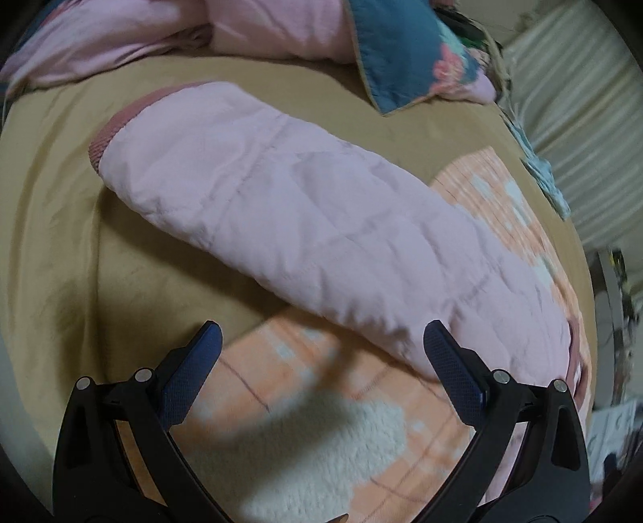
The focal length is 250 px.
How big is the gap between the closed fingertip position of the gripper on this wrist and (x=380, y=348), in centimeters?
4.8

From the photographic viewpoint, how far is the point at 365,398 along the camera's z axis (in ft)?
0.424

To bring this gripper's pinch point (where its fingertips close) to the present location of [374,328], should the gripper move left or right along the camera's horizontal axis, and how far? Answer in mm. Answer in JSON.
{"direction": "right", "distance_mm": 30}

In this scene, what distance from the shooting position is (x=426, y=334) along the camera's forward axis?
0.350 ft

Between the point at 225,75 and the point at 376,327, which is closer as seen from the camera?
the point at 376,327

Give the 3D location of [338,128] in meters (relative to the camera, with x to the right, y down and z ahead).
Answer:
(0.019, -0.140, 0.245)

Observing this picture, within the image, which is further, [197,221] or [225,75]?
[225,75]

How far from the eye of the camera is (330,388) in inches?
4.97

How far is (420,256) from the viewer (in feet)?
0.509

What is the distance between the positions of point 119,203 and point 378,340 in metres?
0.187

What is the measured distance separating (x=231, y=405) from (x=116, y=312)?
0.266ft

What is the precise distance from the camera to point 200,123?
11.7cm

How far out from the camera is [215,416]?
9.7 centimetres

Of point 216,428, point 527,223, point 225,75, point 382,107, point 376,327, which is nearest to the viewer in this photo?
point 216,428

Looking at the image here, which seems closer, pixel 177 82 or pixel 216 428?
pixel 216 428

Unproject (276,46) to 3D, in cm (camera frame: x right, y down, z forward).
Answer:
(-5.8, -27.1, 23.2)

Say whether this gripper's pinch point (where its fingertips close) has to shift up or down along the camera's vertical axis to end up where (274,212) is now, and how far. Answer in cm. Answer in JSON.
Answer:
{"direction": "up", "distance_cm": 5.6}

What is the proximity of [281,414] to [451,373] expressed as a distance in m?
0.087

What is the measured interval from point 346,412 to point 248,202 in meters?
0.127

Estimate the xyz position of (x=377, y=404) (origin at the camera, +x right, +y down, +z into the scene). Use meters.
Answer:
(0.035, 0.092, 0.131)

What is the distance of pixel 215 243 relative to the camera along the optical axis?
0.359ft

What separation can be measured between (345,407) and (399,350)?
0.046 metres

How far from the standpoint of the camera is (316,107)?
246 millimetres

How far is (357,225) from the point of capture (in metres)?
0.139

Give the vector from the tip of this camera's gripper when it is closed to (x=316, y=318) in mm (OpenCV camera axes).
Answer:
(-2, 1, 10)

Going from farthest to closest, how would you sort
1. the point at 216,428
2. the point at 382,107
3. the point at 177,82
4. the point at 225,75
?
the point at 382,107 → the point at 225,75 → the point at 177,82 → the point at 216,428

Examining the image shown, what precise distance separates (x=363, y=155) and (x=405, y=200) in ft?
0.163
